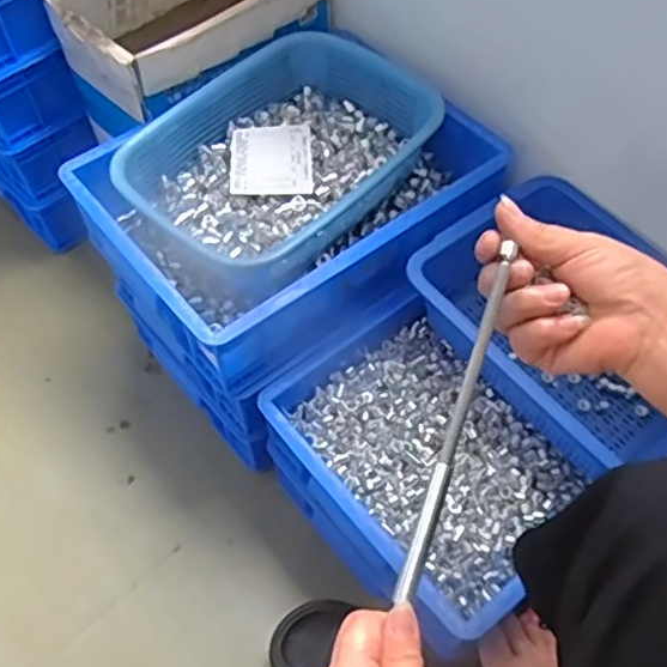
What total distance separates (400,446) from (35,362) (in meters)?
0.571

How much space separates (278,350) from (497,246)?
358 millimetres

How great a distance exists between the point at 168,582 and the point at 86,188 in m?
0.454

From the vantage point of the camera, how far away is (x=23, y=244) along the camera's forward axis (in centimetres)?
110.6

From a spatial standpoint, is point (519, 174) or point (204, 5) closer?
point (519, 174)

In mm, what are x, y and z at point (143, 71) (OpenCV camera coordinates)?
(-209, -287, 778)

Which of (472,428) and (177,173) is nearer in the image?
(472,428)

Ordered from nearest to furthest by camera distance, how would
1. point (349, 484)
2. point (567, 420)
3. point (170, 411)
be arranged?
point (567, 420)
point (349, 484)
point (170, 411)

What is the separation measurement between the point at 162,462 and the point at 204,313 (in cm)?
26.4

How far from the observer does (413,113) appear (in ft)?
2.761

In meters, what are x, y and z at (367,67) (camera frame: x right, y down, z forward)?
(0.039, -0.317, 0.856)

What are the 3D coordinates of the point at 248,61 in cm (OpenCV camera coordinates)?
(-10.2, -32.4, 85.1)

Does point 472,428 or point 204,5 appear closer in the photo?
point 472,428

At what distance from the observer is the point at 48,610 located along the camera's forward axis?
2.633ft

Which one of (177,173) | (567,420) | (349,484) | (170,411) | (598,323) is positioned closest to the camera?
(598,323)

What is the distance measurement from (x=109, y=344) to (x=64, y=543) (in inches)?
11.27

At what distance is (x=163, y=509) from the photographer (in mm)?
875

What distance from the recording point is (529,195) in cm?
78.2

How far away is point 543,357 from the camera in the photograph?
44.0cm

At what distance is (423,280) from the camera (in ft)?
2.322

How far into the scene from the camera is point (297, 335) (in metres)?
0.757

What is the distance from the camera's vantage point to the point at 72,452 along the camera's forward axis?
0.921m

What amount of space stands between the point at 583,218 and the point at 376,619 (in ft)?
1.758
